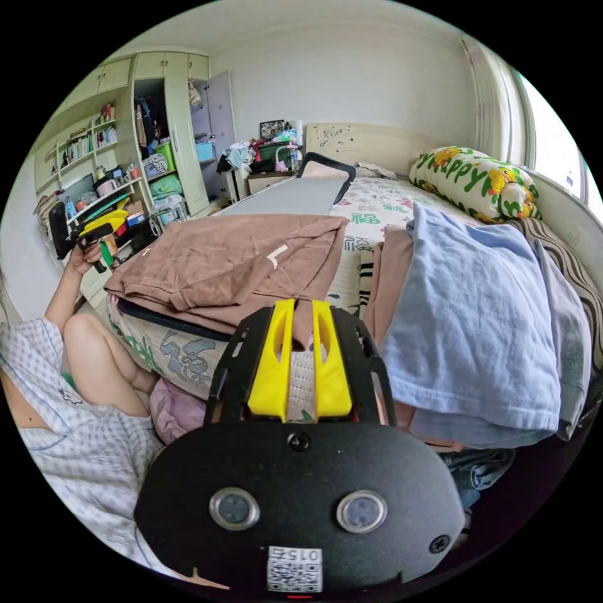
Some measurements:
* **range to pixel 214,359:** 0.26 m
* **camera depth of pixel 163,338:** 0.29 m
* **camera proximity pixel 330,264 vs pixel 440,415:** pixel 440,415
* **greater camera distance (pixel 170,414, pixel 450,212):** pixel 450,212
* **pixel 402,174 range from camera:** 1.57 m
* **Distance (pixel 402,174, pixel 163,338):** 2.54 m
